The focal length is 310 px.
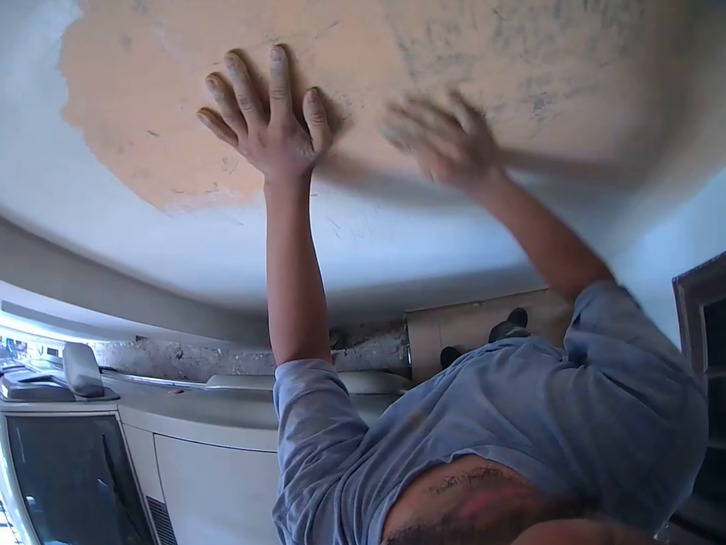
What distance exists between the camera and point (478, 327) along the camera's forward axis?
1.49m

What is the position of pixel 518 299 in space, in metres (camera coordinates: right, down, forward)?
(0.834, 0.147, 1.488)

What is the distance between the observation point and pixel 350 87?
25.6 centimetres

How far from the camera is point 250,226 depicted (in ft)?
1.59

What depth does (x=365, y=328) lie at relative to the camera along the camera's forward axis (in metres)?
1.83

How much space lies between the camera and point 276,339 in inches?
14.86

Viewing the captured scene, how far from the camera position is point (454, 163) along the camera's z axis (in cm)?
31.4

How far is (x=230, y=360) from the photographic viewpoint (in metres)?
2.03

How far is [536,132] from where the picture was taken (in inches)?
12.48

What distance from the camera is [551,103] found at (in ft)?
0.87

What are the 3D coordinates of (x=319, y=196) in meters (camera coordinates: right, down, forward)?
(-0.064, -0.112, 0.439)

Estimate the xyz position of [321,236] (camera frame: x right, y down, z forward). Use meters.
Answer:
(-0.076, -0.065, 0.554)

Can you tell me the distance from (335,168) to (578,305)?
350 millimetres

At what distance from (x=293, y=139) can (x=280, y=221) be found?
100mm
